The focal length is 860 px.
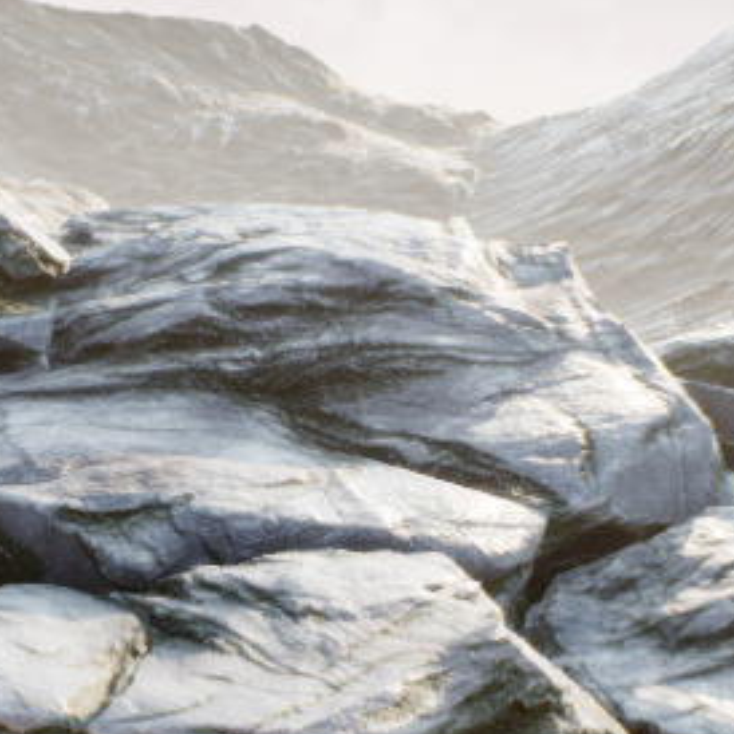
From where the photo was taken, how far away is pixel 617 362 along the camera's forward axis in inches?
726

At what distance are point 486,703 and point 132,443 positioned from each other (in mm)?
7419

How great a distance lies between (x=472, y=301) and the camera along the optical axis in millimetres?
19112

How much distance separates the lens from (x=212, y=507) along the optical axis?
12.2 m

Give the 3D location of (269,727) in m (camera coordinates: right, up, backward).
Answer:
(-0.90, -3.24, -7.49)

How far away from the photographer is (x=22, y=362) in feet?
53.6

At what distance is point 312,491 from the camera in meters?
13.2

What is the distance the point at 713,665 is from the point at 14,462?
429 inches

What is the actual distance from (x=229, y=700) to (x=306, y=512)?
4.49 m

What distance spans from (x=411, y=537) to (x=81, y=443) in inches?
219

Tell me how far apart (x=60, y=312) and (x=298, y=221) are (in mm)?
6871

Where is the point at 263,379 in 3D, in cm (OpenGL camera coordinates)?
(-210, -27, -1669)

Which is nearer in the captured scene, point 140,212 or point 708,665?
point 708,665

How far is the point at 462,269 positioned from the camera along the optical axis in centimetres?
2022

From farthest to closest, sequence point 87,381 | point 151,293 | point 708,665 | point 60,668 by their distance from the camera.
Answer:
point 151,293
point 87,381
point 708,665
point 60,668

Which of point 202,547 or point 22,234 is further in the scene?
point 22,234

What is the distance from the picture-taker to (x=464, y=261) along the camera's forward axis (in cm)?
2064

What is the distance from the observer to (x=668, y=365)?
25355mm

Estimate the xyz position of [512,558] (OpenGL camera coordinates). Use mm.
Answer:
(2034, -2786, -12504)

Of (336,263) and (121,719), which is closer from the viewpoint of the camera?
(121,719)

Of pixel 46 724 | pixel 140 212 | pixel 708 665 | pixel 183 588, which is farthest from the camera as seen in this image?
pixel 140 212

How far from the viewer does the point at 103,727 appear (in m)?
7.58

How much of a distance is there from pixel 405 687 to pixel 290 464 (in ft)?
20.3
